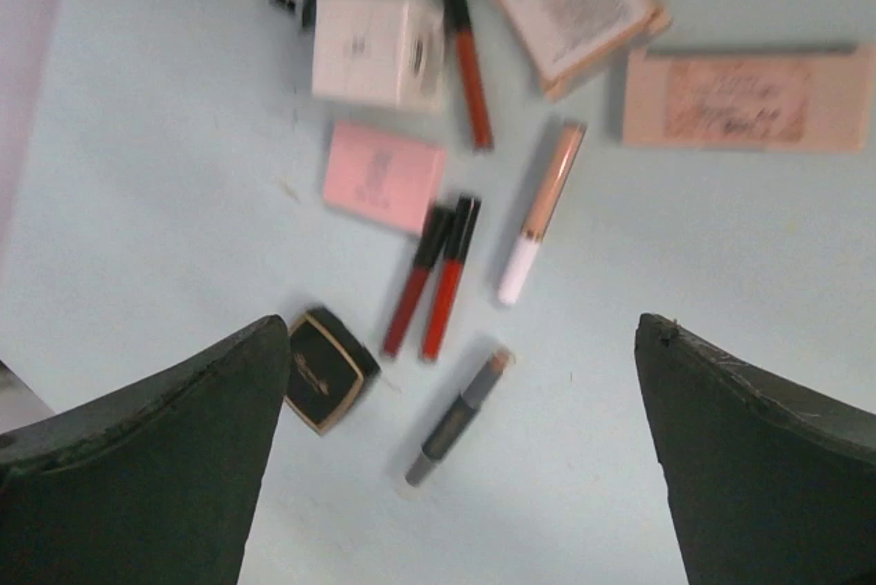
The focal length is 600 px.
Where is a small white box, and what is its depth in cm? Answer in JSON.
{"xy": [380, 31], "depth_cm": 30.2}
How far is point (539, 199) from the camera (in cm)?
31.8
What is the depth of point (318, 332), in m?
0.38
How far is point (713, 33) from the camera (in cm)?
28.2
